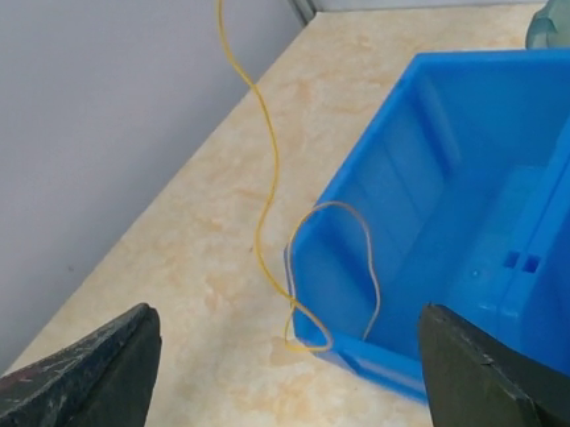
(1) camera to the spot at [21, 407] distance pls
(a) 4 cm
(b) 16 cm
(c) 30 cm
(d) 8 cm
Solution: (d)
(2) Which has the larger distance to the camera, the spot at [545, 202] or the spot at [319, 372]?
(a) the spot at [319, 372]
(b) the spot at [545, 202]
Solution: (a)
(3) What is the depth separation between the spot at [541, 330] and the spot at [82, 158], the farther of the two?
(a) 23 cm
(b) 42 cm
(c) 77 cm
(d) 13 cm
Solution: (b)
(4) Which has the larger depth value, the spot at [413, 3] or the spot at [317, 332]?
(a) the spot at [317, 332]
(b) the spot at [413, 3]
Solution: (b)
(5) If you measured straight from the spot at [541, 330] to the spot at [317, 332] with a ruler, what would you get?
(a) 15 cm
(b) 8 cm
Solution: (a)
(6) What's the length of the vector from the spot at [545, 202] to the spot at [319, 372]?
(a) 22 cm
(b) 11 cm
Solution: (a)
